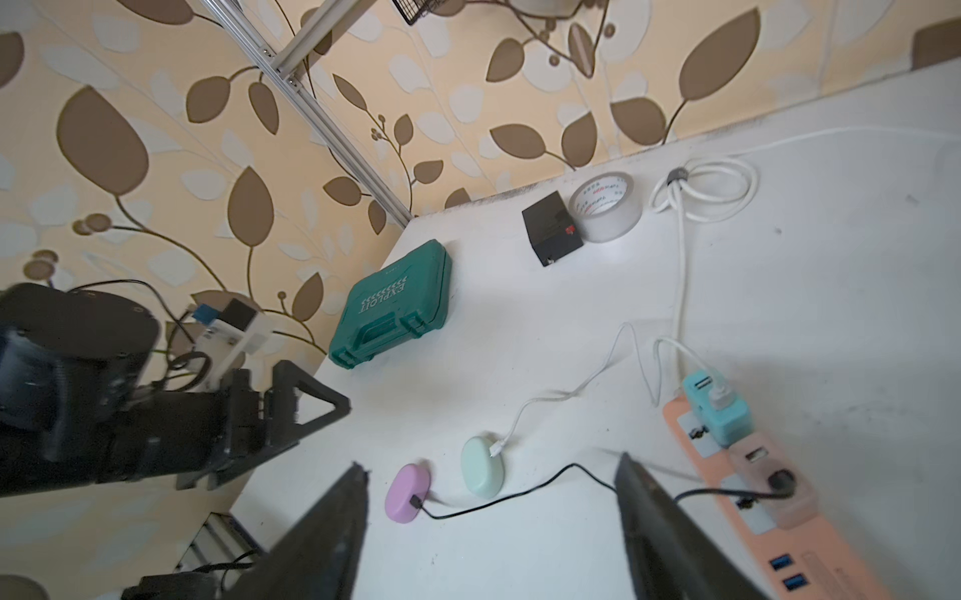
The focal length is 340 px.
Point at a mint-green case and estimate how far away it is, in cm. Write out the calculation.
Position in the image: (395, 307)
Opposite edges: (330, 344), (450, 275)
Size in the image = √((450 − 330)² + (344 − 275)²) = 138 px
Actual size ≈ 26.6 cm
Distance = focal length × actual size ÷ size in the image = 340 × 26.6 ÷ 138 = 65.5 cm
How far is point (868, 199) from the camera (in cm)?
32.9
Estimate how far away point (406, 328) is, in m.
0.58
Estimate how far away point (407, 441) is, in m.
0.47
